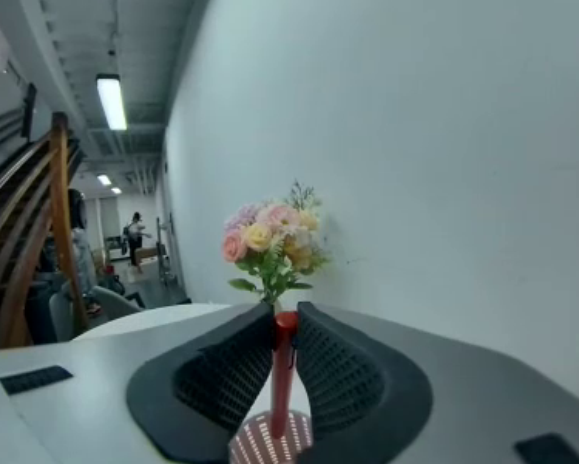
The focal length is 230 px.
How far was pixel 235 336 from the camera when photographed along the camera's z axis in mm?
85

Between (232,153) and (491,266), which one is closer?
(491,266)

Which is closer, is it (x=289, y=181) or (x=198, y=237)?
(x=289, y=181)

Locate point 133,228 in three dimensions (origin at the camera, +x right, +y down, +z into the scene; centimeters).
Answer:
(-313.2, 2.4, 419.6)

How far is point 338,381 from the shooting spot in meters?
0.08

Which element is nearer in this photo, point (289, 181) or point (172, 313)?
point (289, 181)

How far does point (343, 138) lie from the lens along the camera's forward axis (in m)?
0.37

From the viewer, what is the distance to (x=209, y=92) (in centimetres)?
95.9

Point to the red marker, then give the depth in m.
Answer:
(286,387), 0.122 m

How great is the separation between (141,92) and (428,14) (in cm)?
320.7

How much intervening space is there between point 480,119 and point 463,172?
6.3 centimetres

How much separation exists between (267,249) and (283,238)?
26mm

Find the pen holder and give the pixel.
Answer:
[266, 461]

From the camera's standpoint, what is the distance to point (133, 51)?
1.52 metres

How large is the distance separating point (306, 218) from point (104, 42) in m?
2.50

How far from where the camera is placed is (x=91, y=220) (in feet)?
12.56

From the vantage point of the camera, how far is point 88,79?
1711 mm

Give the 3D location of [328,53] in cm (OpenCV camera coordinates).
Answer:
(7.4, -32.0, 34.3)

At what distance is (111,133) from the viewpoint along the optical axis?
2.99 m
